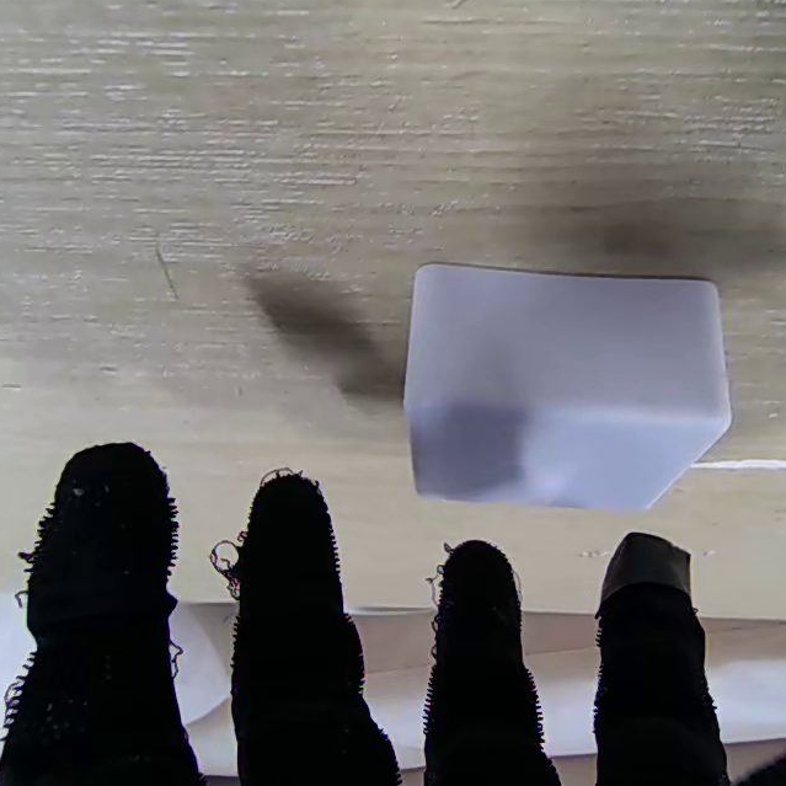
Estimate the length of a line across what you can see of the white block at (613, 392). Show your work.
Actual size ≈ 5.7 cm
Edge pixels: (406, 380), (728, 399)
Apparent size = √((728 − 406)² + (399 − 380)²) = 323 px
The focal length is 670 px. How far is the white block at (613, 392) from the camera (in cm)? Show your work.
Distance = focal length × actual size / apparent size = 670 × 5.7 / 323 = 11.8 cm
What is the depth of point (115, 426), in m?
0.208
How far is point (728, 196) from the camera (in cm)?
10.8
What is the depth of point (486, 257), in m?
0.125
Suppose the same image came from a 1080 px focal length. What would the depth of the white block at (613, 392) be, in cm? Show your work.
Distance = focal length × actual size / apparent size = 1080 × 5.7 / 323 = 19.1 cm
